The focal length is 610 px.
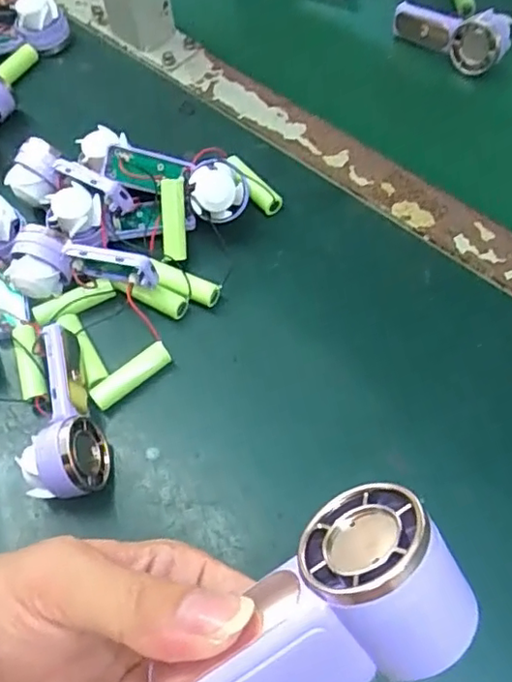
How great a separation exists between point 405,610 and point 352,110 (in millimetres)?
497

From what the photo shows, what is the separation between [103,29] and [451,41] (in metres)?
0.29

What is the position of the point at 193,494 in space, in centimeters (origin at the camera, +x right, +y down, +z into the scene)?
(-3.4, 8.3, 32.5)

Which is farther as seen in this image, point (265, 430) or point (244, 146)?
point (244, 146)

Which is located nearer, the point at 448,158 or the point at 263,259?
the point at 263,259

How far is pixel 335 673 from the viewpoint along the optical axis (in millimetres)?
168

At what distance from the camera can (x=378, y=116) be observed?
547 millimetres

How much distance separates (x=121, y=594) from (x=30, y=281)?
24.3cm

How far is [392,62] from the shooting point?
0.52 m

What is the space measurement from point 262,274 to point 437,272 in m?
0.11

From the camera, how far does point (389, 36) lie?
51.1cm

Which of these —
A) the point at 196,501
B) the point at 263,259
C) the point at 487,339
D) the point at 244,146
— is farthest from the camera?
the point at 244,146

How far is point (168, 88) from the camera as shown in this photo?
48.8 cm

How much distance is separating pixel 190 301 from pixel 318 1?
1.118 feet

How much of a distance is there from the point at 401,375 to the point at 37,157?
0.28 metres

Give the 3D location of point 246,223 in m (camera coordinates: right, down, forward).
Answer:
(-0.007, -0.079, 0.415)

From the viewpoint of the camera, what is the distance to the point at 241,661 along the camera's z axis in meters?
0.16

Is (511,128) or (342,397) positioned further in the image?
(511,128)

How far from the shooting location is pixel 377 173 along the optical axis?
428 mm

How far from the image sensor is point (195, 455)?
1.108ft

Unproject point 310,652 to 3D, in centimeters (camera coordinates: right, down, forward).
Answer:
(1.5, 8.5, 16.3)

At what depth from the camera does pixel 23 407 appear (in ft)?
1.15

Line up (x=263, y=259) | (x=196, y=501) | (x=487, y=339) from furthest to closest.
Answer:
(x=263, y=259), (x=487, y=339), (x=196, y=501)
